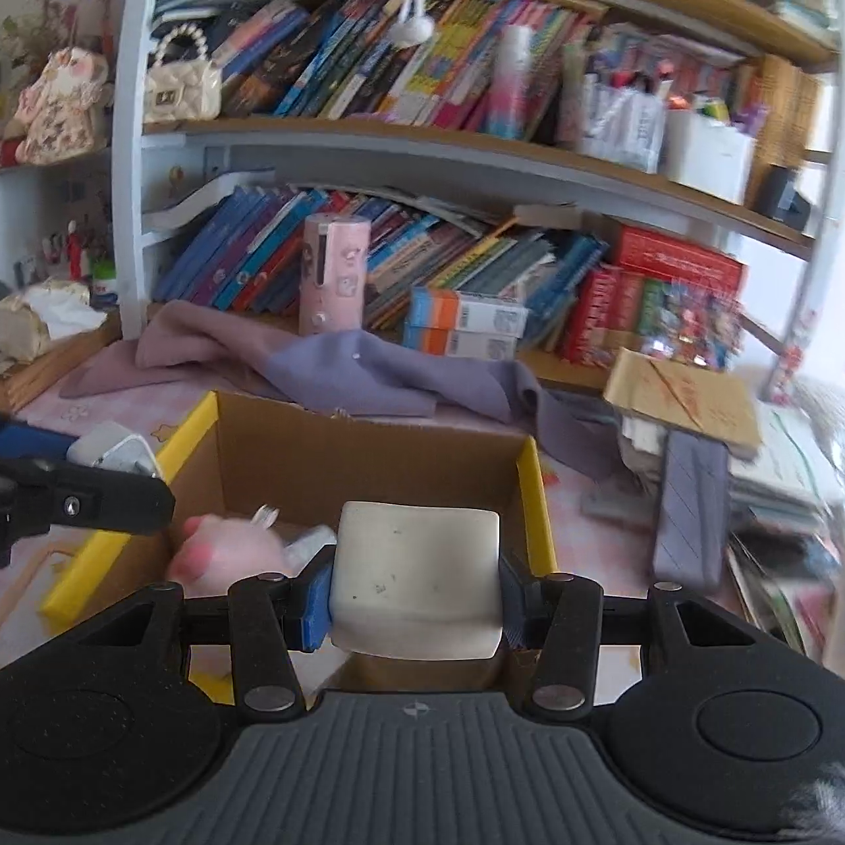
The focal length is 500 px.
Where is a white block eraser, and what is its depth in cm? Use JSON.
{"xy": [417, 579], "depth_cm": 12.1}
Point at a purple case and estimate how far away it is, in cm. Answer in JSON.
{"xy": [689, 508], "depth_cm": 40.1}
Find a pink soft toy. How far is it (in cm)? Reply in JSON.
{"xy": [226, 551], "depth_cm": 24.1}
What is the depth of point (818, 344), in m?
0.79
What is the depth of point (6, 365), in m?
0.48
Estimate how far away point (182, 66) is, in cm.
45.0
